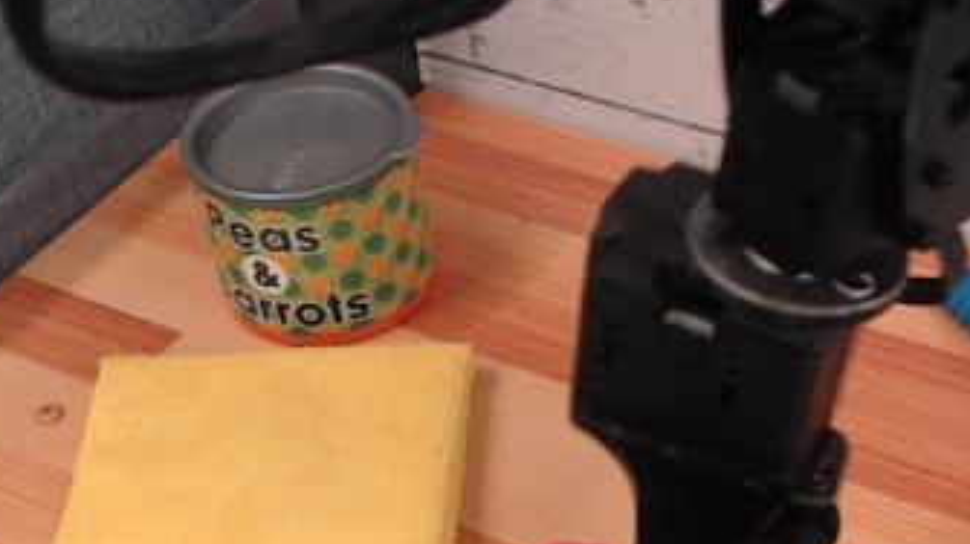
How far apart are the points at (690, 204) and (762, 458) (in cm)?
4.9
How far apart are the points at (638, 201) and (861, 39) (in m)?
0.050
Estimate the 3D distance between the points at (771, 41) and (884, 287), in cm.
4.7
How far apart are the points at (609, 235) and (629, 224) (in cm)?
0.4
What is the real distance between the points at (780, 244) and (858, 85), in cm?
3.1
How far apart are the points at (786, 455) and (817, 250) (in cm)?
4.5
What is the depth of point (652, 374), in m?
0.331
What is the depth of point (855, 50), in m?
0.302
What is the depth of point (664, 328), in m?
0.323
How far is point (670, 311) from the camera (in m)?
0.321
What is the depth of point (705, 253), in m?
0.310
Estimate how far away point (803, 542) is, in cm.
37.9
